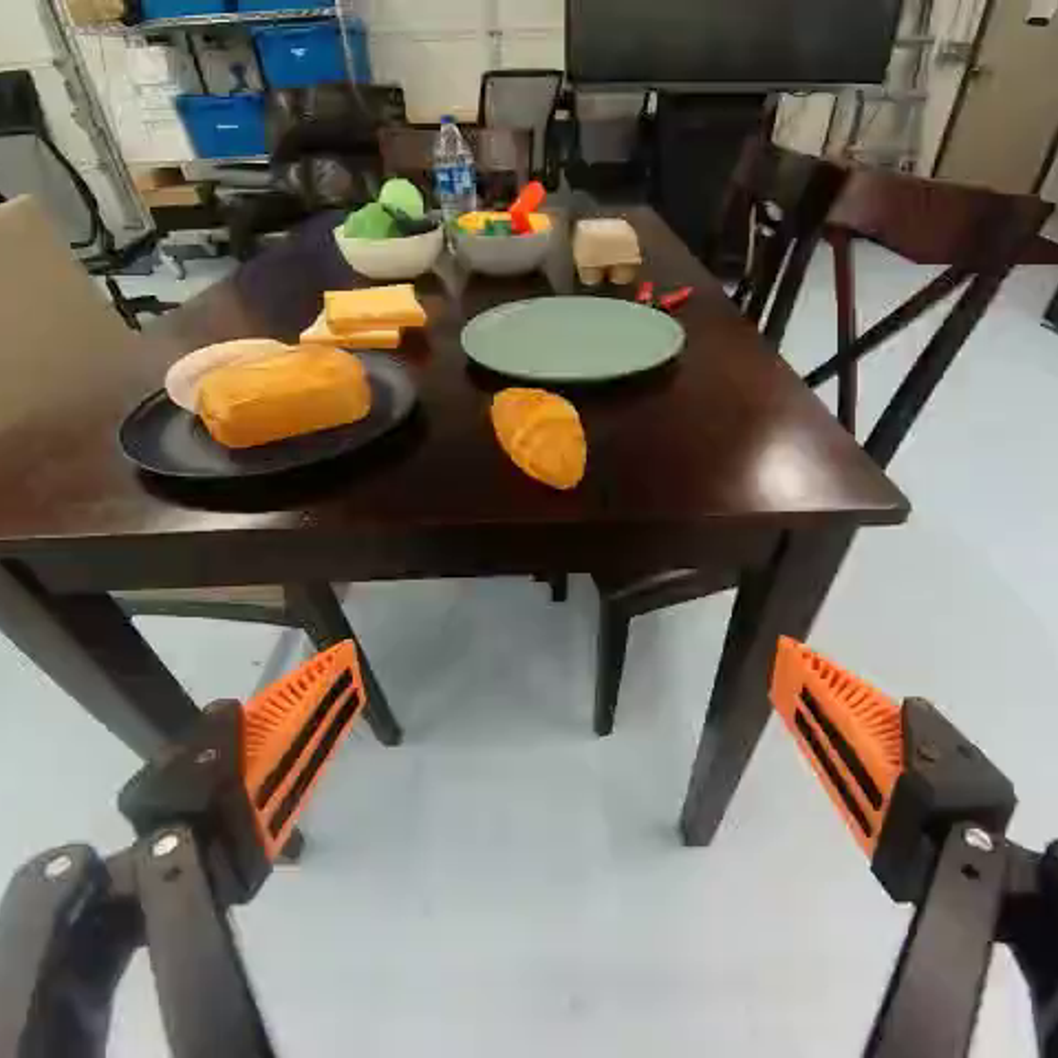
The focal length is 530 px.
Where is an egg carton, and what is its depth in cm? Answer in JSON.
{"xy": [607, 245], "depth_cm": 77.7}
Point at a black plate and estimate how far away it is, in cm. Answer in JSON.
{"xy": [173, 455], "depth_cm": 43.5}
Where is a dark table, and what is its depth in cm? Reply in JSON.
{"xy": [435, 525], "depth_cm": 38.1}
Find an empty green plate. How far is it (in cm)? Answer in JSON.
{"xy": [576, 336], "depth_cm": 64.5}
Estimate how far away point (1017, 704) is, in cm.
108.7
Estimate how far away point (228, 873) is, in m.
0.113
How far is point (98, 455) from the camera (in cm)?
45.0
